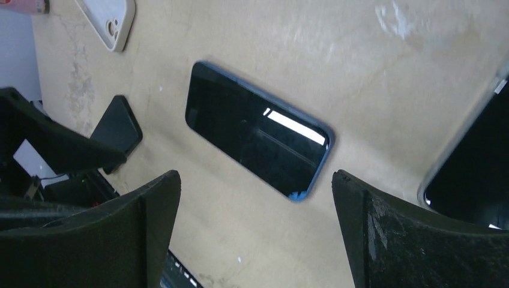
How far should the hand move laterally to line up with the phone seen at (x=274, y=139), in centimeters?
Right 1.4 centimeters.
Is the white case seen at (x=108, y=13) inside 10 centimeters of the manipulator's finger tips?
No.
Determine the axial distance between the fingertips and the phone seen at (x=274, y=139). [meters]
0.055 meters.
